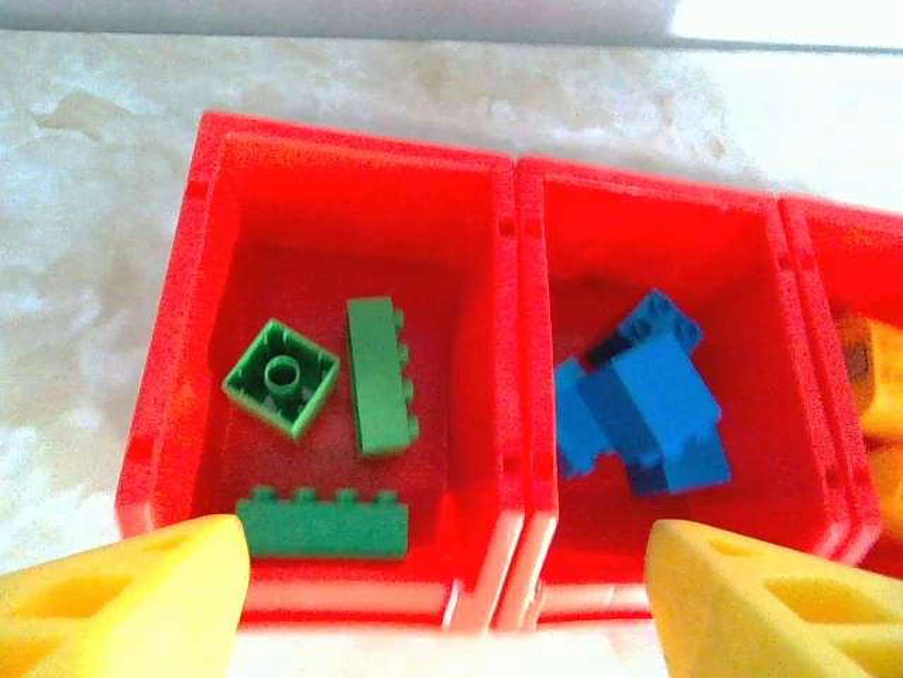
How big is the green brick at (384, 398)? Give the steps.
Actual span ≈ 6.6 cm
Edge pixels: (375, 298), (389, 454)
Span in the image = √((389 - 375)² + (454 - 298)²) = 157 px
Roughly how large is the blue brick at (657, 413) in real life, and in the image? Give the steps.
Actual span ≈ 4.4 cm
Edge pixels: (621, 354), (682, 453)
Span in the image = √((682 - 621)² + (453 - 354)²) = 116 px
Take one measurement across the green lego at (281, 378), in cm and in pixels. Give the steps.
Actual span ≈ 3.4 cm
Edge pixels: (258, 416), (306, 339)
Span in the image = √((306 - 258)² + (416 - 339)²) = 91 px
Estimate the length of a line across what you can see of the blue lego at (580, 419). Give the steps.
Actual span ≈ 4.8 cm
Edge pixels: (575, 360), (586, 474)
Span in the image = √((586 - 575)² + (474 - 360)²) = 115 px
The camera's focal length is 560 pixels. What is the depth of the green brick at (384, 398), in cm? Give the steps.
Distance = focal length × actual span / span in the image = 560 × 6.6 / 157 = 23.5 cm
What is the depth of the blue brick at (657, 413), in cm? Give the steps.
Distance = focal length × actual span / span in the image = 560 × 4.4 / 116 = 21.2 cm
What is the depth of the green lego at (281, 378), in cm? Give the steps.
Distance = focal length × actual span / span in the image = 560 × 3.4 / 91 = 20.9 cm
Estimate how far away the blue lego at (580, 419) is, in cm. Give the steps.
Distance = focal length × actual span / span in the image = 560 × 4.8 / 115 = 23.4 cm
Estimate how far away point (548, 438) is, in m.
0.184
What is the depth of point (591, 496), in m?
0.258
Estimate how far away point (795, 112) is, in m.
0.382
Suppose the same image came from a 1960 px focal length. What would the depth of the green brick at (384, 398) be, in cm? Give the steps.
Distance = focal length × actual span / span in the image = 1960 × 6.6 / 157 = 82.4 cm
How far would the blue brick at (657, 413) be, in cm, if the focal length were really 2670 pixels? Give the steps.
Distance = focal length × actual span / span in the image = 2670 × 4.4 / 116 = 101.3 cm
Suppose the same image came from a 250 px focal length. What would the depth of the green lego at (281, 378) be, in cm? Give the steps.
Distance = focal length × actual span / span in the image = 250 × 3.4 / 91 = 9.3 cm
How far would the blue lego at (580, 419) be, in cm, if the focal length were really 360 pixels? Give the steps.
Distance = focal length × actual span / span in the image = 360 × 4.8 / 115 = 15.0 cm
